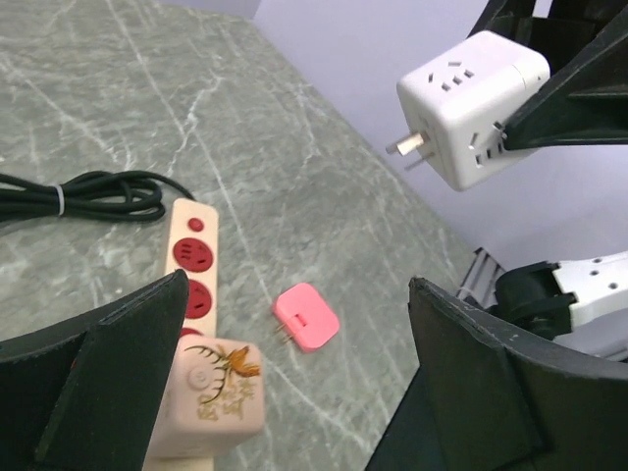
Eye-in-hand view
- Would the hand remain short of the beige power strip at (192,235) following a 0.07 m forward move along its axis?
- yes
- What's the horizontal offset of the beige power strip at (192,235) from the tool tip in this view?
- left by 4.2 in
